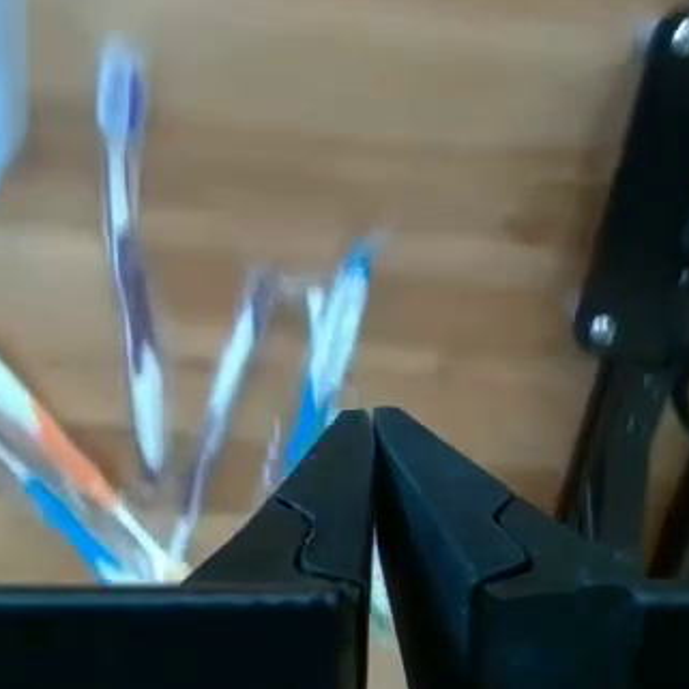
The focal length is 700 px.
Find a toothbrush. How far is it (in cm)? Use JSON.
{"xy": [121, 91], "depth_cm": 25.7}
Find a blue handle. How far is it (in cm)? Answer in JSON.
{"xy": [54, 509], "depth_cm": 32.7}
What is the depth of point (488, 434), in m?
0.318
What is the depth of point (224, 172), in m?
0.270
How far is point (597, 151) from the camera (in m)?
0.269
